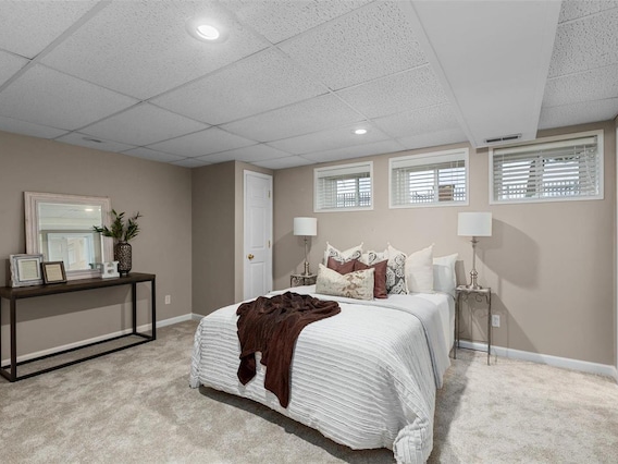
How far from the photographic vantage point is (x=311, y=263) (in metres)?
4.87

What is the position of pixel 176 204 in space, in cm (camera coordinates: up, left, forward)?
(41, 196, 503)

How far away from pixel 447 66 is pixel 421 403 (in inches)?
75.4

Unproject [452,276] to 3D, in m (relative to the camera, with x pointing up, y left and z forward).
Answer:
(-0.48, -1.56, 3.54)

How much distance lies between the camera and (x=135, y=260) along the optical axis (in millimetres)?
4525

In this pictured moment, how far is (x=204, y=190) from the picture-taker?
5.07 m

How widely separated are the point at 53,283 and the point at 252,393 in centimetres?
257

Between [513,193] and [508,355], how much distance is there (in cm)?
173

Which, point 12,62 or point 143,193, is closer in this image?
point 12,62

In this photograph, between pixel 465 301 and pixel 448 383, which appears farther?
pixel 465 301

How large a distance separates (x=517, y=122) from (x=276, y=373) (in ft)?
8.97

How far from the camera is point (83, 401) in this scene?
2.70 m

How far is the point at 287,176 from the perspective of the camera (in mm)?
5158

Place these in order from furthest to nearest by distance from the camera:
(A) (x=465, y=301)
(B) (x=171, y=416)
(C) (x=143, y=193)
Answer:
(C) (x=143, y=193) → (A) (x=465, y=301) → (B) (x=171, y=416)

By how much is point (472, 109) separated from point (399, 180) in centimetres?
178

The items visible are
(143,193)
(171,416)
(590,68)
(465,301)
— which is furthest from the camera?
(143,193)

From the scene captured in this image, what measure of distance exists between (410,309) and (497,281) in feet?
4.84

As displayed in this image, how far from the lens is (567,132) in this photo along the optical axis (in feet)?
10.4

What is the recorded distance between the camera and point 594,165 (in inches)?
121

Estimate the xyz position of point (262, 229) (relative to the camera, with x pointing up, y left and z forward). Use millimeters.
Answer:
(40, 697, 5102)

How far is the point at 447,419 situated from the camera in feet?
7.53

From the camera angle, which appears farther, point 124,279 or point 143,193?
point 143,193

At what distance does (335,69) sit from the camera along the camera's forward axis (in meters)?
2.09
